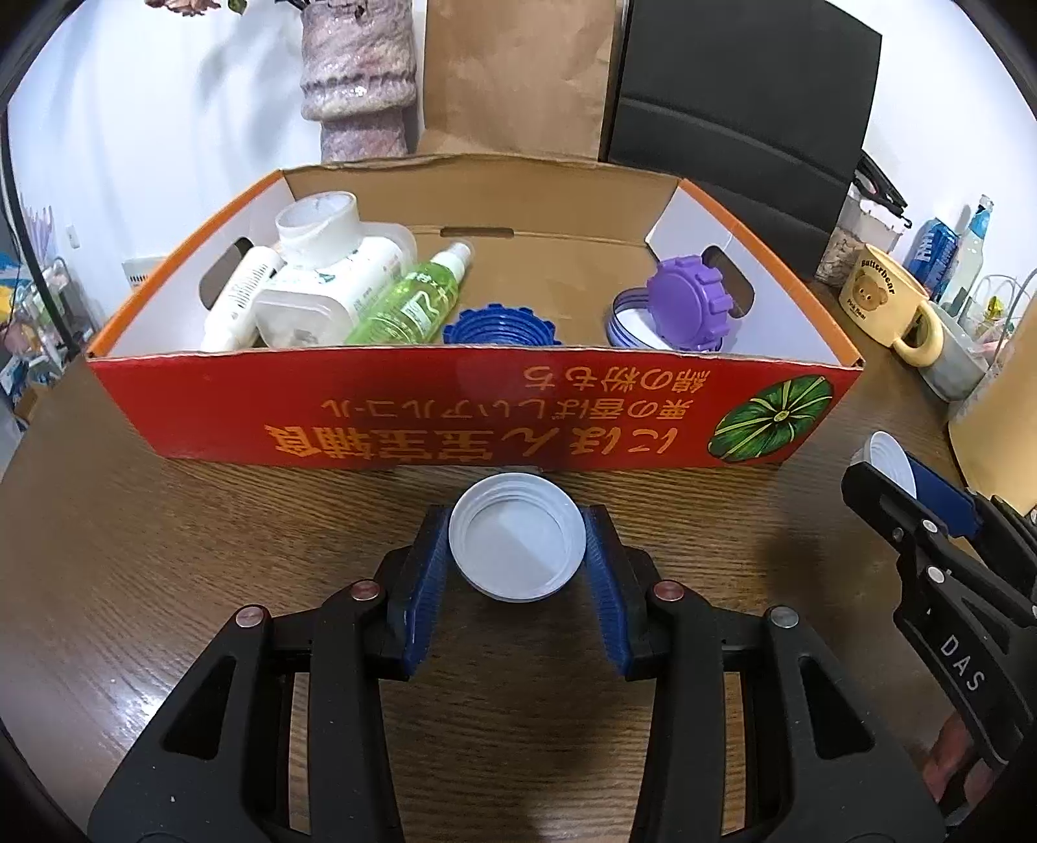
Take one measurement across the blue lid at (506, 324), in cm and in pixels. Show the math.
Actual span: about 4.8 cm
Endpoints: (452, 323), (555, 326)
Apparent span = sqrt((555 - 452)^2 + (326 - 323)^2) = 103 px
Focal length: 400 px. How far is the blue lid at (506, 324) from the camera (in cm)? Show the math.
Distance from the camera = focal length * actual span / apparent span = 400 * 4.8 / 103 = 18.6 cm
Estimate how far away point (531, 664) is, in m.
0.11
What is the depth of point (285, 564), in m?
0.12
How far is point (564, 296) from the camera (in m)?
0.24
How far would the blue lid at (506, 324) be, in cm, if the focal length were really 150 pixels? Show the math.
Distance from the camera = focal length * actual span / apparent span = 150 * 4.8 / 103 = 7.0 cm
